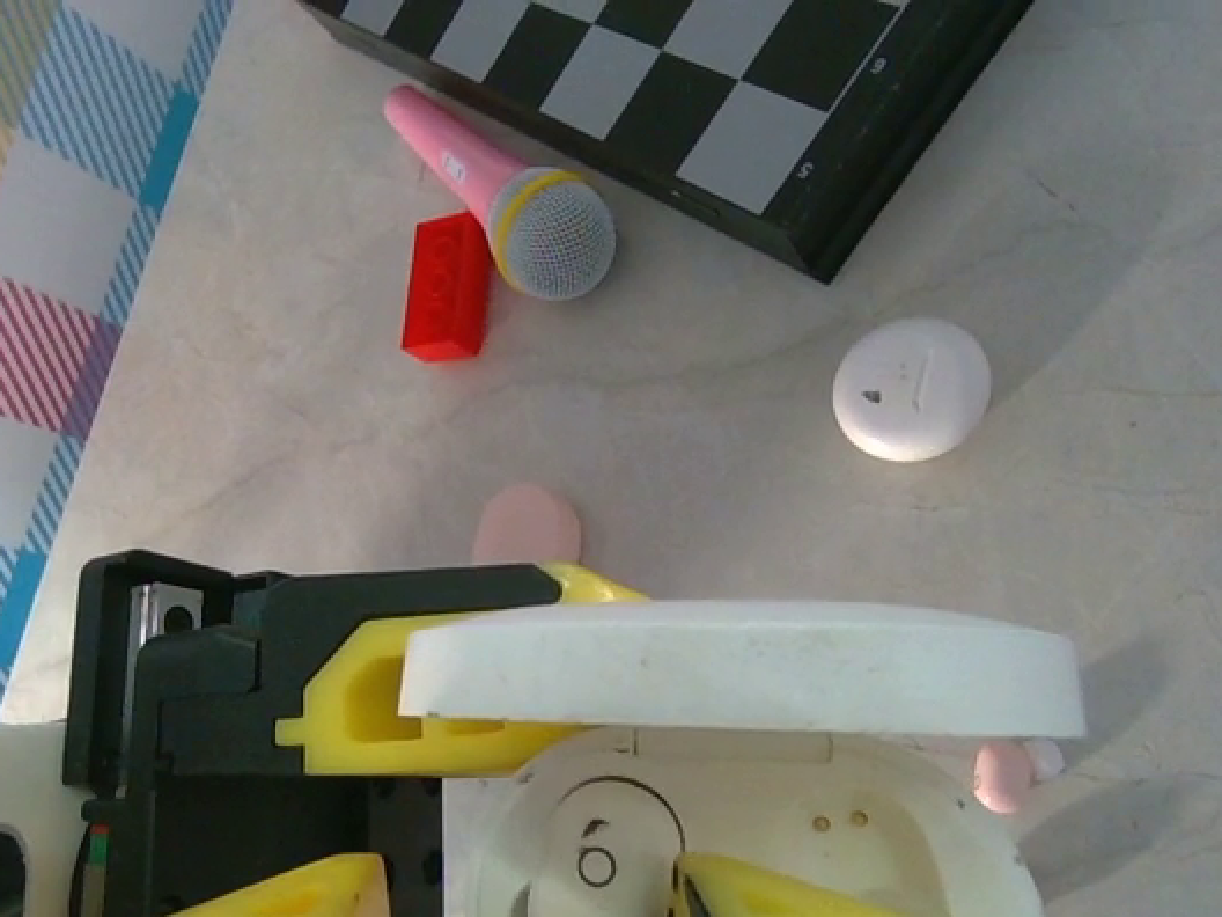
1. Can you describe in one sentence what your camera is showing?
A yellow and black gripper is next to an open white case, with a pink microphone, a red brick, a checkered board and a few small white and pink items nearby.
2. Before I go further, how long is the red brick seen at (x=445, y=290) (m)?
0.068 m
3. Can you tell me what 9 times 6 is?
It's 54
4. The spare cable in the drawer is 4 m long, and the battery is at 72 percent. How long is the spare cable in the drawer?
4 m
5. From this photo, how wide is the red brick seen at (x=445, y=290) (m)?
0.039 m
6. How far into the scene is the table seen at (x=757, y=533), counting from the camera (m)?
0.340 m
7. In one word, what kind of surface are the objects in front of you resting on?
Table
